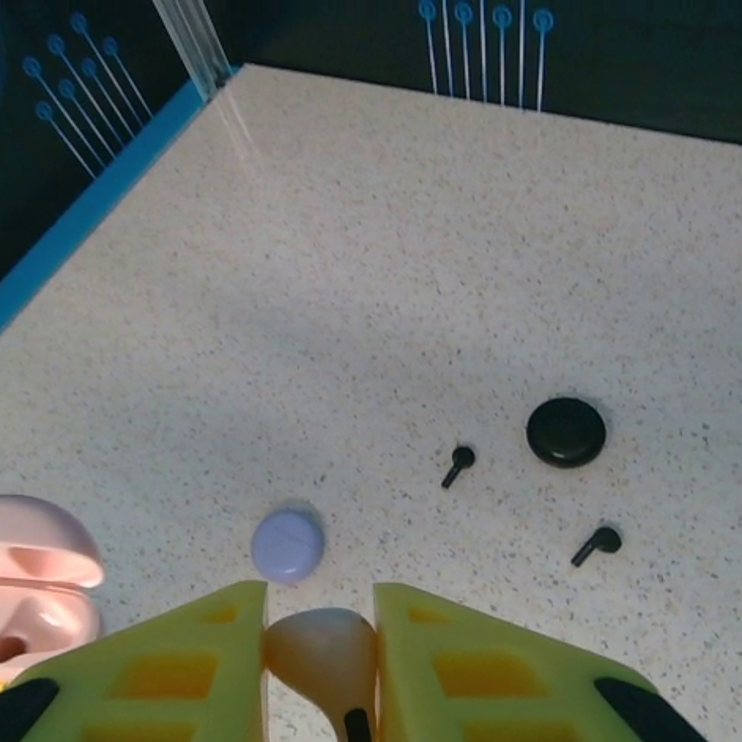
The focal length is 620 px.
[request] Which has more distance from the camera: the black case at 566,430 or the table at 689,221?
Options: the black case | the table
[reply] the table
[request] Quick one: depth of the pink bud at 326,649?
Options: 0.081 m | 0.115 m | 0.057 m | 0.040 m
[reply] 0.081 m
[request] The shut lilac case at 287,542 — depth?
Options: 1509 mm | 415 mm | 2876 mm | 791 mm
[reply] 415 mm
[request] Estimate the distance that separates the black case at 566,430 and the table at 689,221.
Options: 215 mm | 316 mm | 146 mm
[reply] 215 mm
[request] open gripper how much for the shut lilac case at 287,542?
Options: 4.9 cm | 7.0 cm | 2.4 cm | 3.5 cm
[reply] 4.9 cm
